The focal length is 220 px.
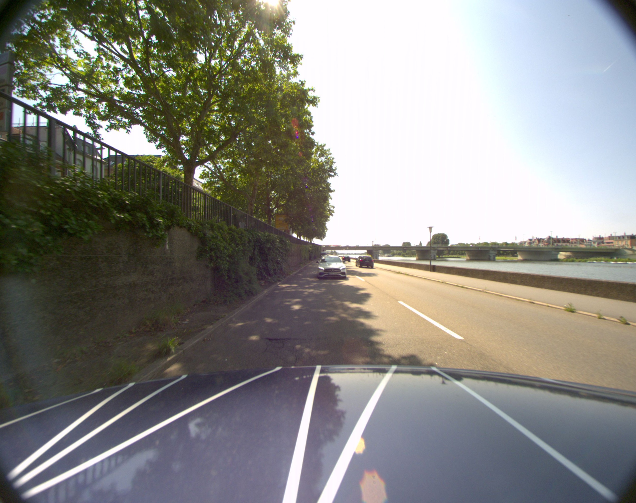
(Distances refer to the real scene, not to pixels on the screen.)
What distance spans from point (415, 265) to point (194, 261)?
71.3 ft

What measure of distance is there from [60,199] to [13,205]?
313 mm

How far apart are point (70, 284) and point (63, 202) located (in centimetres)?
130

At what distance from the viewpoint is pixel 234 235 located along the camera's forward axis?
8.25 m

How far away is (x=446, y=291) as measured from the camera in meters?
10.6

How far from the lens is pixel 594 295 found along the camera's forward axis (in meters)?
7.95

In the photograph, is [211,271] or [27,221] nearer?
[27,221]

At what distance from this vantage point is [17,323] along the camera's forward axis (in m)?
2.55

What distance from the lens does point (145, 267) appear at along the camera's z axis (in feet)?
14.6

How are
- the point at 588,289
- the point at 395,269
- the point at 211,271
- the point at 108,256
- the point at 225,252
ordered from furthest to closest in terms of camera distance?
1. the point at 395,269
2. the point at 588,289
3. the point at 225,252
4. the point at 211,271
5. the point at 108,256

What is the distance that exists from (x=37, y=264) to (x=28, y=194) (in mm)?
805

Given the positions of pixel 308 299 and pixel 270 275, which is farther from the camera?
pixel 270 275

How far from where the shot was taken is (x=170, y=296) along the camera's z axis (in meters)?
5.10

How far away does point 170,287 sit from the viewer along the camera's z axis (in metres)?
5.15

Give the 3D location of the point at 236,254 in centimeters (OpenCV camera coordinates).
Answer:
(-288, 2, 774)

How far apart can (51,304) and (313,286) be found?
929 centimetres

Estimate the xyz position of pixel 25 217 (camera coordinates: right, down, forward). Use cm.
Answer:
(-298, -37, 227)

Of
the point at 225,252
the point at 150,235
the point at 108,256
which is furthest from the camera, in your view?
the point at 225,252

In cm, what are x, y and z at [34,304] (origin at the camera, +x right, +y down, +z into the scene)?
(-345, 62, 271)

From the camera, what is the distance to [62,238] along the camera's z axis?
269cm

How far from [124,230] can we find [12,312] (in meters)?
1.51

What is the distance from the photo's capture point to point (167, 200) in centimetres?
534

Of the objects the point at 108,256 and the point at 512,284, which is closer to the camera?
the point at 108,256
